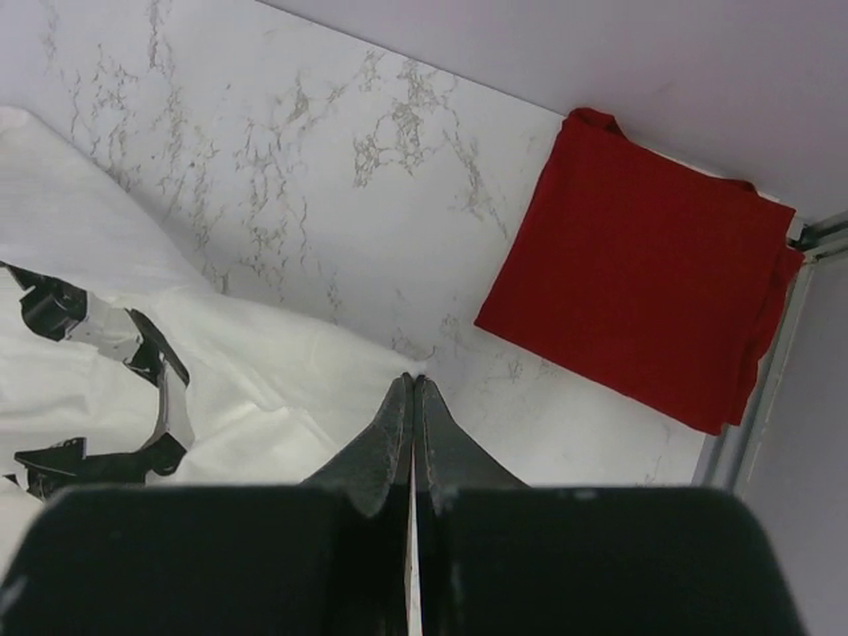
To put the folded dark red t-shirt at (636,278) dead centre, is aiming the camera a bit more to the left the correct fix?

No.

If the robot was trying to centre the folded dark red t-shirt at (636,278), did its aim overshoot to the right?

No.

